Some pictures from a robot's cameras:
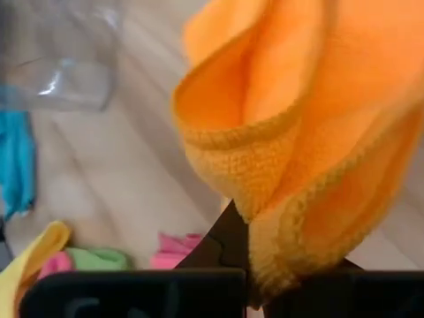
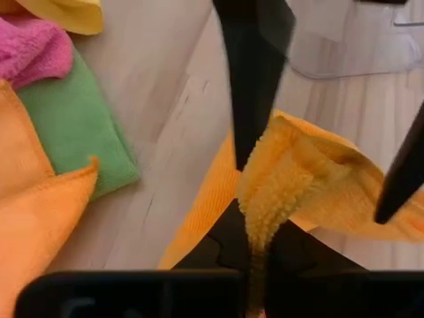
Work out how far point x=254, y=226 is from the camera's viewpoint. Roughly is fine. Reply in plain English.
Roughly 3 in.
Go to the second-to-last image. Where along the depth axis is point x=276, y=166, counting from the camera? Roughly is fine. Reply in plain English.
4 in.
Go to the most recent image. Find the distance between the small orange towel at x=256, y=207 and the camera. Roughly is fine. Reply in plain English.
I'd estimate 3 in.
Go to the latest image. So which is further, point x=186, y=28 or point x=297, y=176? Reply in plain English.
Point x=186, y=28, by depth.
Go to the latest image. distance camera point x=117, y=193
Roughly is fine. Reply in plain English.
8 in, roughly.
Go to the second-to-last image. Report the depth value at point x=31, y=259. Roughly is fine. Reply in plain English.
Somewhere near 14 in.
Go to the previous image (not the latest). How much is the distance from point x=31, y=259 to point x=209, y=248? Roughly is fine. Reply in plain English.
roughly 15 in
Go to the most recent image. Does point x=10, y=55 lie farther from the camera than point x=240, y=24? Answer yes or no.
Yes
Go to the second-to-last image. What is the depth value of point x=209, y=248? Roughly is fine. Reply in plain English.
3 in, roughly.
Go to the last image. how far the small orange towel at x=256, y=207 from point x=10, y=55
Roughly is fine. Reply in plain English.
Straight line: 7 in.
